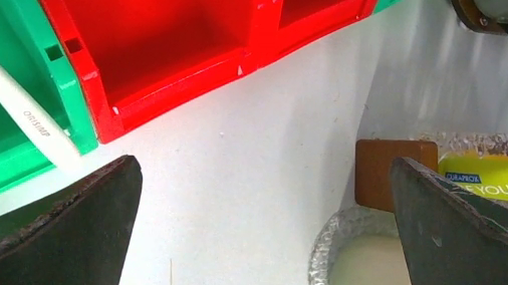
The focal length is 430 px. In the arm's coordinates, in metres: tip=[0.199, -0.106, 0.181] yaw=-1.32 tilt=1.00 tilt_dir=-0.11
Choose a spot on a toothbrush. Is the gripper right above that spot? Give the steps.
Toothbrush: pixel (26, 111)
Spot straight below the gripper: (145, 152)
Error right in the picture: about -0.074 m
Error up in the picture: about 0.025 m
Picture right, in the arm's axes = (cos(yaw), sin(yaw)) = (cos(-1.32), sin(-1.32)) = (0.248, -0.969)
Picture up, in the arm's axes = (-sin(yaw), cos(yaw)) = (0.969, 0.248)
Move = error right * picture right + error up * picture up = -0.074 * (0.248, -0.969) + 0.025 * (0.969, 0.248) = (0.006, 0.078) m
New position = tip + move = (0.199, -0.106) + (0.006, 0.078) = (0.205, -0.028) m
Distance to move = sqrt(0.006^2 + 0.078^2) = 0.078 m
Lined up (within 0.02 m)? 0.078 >= 0.02, so no
